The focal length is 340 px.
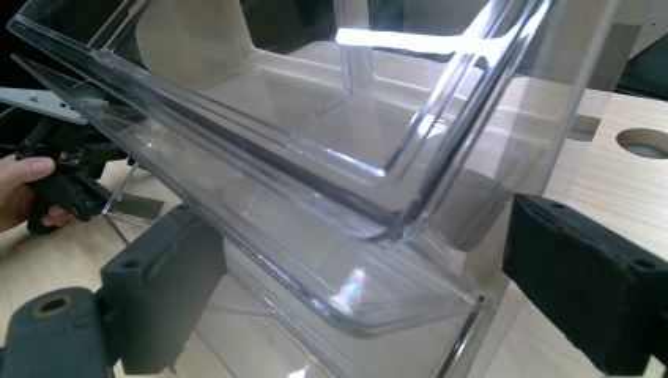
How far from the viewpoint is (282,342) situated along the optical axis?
0.811 feet

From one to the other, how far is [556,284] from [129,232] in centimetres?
37.3

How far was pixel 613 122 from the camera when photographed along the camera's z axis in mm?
366

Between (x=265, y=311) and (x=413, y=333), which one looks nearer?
(x=413, y=333)

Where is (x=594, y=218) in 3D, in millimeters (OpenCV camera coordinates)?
(215, 24, 280)

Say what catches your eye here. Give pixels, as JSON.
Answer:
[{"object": "bin", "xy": [315, 158]}]

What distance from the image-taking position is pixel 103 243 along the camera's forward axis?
356mm

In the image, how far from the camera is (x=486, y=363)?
0.693 ft

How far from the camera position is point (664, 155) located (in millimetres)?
339

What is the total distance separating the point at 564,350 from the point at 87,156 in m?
0.451

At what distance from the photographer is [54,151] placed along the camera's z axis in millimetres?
331

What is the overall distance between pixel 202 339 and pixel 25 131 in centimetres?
25.2

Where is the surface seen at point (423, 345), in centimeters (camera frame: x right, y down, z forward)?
(6.1, 10.6, 23.1)

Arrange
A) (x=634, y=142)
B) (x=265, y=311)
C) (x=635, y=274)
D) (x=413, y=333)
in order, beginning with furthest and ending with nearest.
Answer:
1. (x=634, y=142)
2. (x=265, y=311)
3. (x=413, y=333)
4. (x=635, y=274)

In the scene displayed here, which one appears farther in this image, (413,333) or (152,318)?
(413,333)

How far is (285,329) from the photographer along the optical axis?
0.831 ft

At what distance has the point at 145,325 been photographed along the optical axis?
0.216 feet
